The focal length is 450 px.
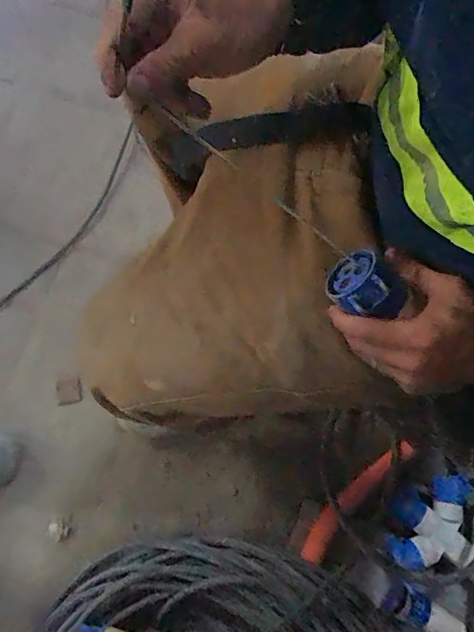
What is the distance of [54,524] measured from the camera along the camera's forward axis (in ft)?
2.579

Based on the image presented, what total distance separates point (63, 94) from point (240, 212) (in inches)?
29.63

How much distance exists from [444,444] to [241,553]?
0.399 meters

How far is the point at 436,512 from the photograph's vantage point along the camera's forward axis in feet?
2.479

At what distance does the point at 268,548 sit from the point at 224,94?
0.695m

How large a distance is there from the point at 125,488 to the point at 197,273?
56.9 centimetres

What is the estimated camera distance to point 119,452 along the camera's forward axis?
0.838m

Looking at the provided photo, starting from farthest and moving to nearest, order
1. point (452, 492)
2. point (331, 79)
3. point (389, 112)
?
point (452, 492) > point (331, 79) > point (389, 112)

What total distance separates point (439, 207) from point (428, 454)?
600 mm

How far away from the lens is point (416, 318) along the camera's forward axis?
1.114 ft

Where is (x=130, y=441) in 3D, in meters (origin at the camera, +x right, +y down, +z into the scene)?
(-0.202, 0.238, 0.846)

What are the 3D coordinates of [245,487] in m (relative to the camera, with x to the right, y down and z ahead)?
(0.016, 0.319, 0.830)

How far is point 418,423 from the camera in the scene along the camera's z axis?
31.30 inches

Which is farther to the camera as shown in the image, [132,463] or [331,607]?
[132,463]

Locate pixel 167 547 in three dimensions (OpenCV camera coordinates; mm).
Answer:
(-119, 398, 765)

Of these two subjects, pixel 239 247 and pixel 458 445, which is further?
pixel 458 445

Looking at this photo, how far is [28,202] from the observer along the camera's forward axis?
3.014 ft

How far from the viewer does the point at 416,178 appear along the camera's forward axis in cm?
32.6

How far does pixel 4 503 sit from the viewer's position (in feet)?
2.659

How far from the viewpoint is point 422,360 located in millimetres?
333

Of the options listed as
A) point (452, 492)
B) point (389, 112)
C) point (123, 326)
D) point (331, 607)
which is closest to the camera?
point (389, 112)

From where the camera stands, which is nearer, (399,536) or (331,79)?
(331,79)

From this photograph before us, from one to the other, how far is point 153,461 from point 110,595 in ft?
0.716
